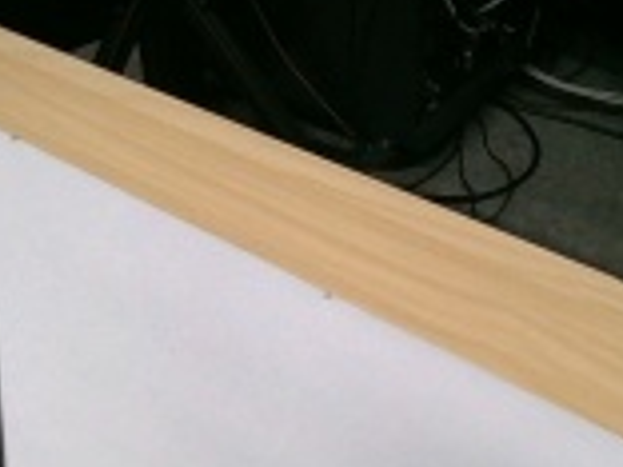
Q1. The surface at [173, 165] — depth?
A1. 18.3in.

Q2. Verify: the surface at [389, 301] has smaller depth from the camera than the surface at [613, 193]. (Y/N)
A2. Y.

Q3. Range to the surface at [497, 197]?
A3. 61.1in.

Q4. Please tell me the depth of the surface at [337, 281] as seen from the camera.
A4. 15.5in.

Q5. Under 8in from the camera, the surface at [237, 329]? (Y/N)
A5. N.

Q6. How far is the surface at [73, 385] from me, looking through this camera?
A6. 12.6in.

